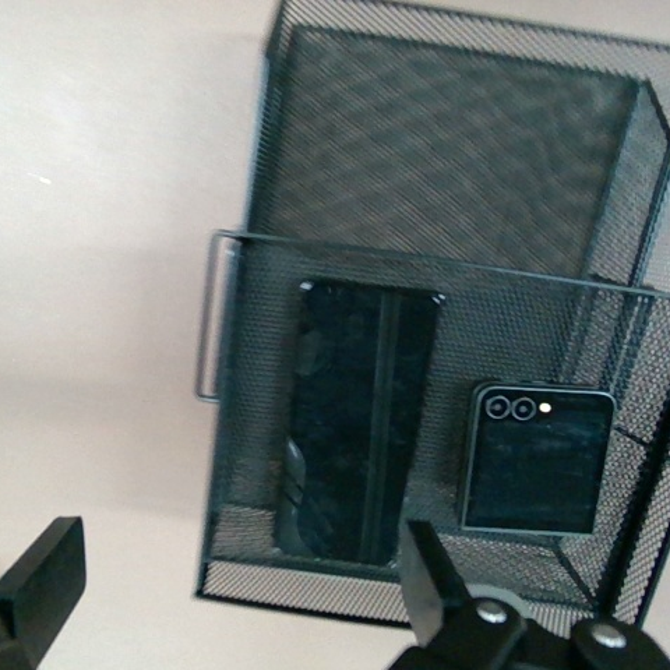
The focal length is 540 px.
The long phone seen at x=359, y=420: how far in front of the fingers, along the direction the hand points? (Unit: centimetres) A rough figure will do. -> 12
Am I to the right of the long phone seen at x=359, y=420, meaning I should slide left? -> Nope.
